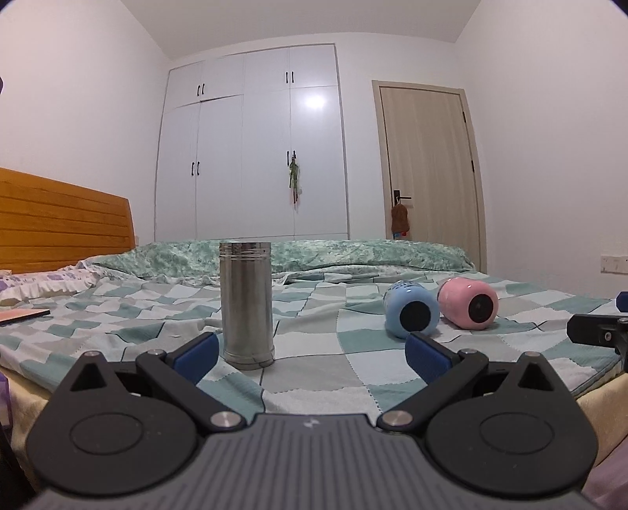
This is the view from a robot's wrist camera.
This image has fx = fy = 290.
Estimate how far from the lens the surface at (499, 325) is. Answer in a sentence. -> I'd say 40.7 centimetres.
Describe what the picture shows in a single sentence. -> A two-fingered gripper faces a bed with a metal cylinder and two small rounded objects on it, in a white-walled room with a wardrobe and a closed door.
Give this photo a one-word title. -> Bedroom
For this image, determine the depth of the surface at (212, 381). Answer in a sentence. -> The depth is 26.7 centimetres.
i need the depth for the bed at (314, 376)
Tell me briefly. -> Depth: 29.5 centimetres.
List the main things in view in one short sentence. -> There is a bed with a checkered cover, a metal cylinder, a blue and a pink rounded object, a white wardrobe, a door and a gripper.
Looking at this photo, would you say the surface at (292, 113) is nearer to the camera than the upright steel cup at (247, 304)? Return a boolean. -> False
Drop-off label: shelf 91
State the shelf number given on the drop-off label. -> Shelf 91
